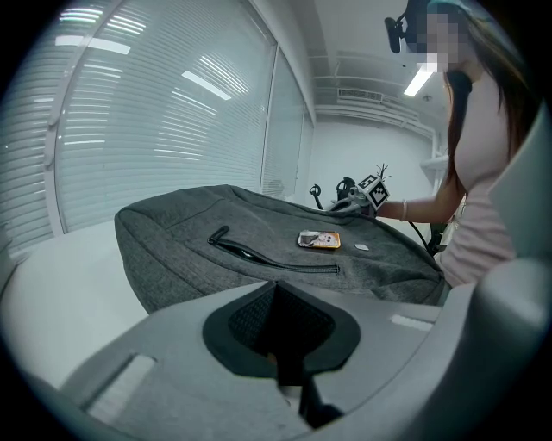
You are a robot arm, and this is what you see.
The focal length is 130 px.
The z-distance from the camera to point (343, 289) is 12.5cm.
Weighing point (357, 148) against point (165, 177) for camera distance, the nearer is point (165, 177).
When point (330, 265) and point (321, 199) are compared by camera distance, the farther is point (321, 199).
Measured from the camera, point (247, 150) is 80.6cm away.
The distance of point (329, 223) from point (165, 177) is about 56.8cm.
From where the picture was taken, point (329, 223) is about 29.7cm away.
